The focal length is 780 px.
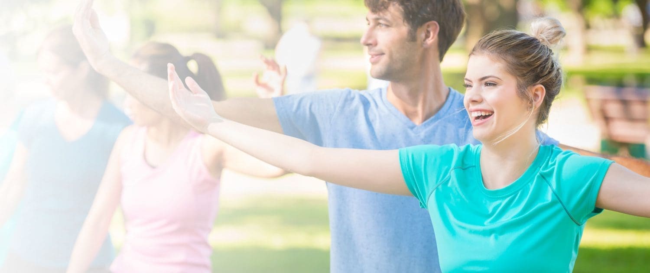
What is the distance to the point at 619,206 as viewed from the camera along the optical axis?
2006mm

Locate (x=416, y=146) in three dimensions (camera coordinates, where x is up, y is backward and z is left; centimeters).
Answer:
(-3, -228, -27)

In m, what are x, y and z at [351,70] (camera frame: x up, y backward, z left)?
(1.87, -22.14, -0.76)

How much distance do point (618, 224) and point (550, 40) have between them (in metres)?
5.38

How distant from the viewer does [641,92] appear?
9.06m

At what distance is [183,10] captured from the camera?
1221 inches

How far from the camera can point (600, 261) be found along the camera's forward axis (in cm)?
588

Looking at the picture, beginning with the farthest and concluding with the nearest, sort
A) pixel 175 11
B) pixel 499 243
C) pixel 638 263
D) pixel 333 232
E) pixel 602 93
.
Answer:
pixel 175 11 → pixel 602 93 → pixel 638 263 → pixel 333 232 → pixel 499 243

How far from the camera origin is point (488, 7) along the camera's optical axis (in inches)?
720

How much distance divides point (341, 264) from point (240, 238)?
12.8 feet

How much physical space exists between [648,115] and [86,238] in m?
6.87

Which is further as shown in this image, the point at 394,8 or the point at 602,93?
the point at 602,93

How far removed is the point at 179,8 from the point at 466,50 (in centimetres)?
1124

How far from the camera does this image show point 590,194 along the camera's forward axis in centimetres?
204

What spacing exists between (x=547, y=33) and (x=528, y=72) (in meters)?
0.21

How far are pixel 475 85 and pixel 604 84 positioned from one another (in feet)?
47.0

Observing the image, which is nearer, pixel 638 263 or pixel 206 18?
pixel 638 263

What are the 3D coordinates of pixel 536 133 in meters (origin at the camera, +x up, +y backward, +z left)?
(0.01, -2.44, -0.66)

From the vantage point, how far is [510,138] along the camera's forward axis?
2.20 m

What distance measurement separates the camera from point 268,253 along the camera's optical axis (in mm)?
6035

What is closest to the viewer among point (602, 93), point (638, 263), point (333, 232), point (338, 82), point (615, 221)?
point (333, 232)

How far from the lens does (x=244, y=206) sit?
7.91 metres

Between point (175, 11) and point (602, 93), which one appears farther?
point (175, 11)
